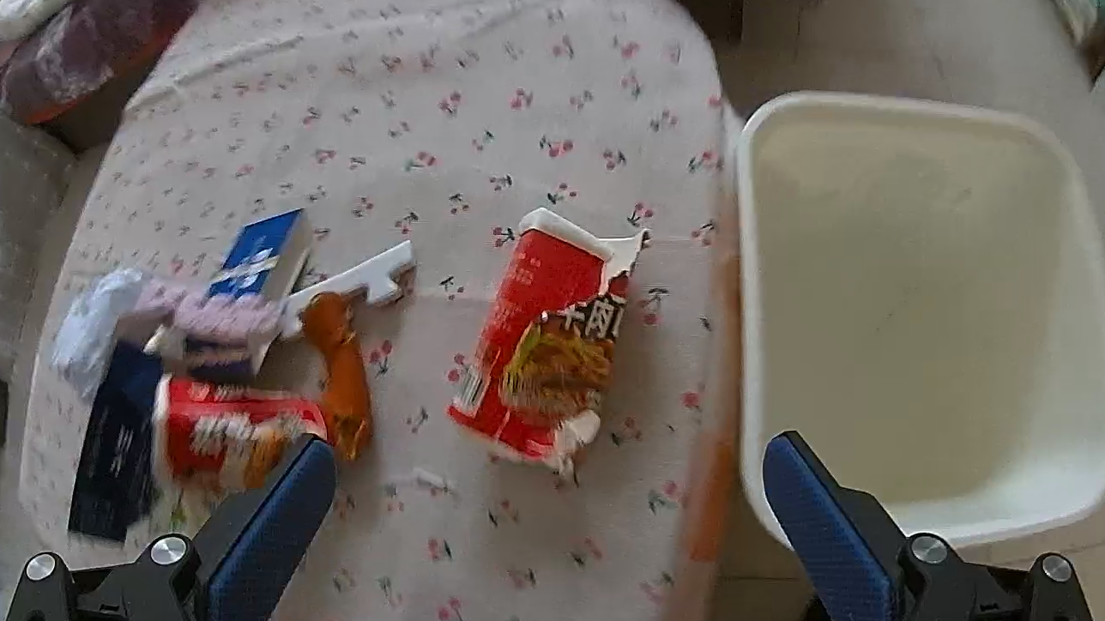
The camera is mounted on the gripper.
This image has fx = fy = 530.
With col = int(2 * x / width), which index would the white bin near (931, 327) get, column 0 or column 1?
Column 1
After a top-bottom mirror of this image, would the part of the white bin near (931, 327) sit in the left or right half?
Right
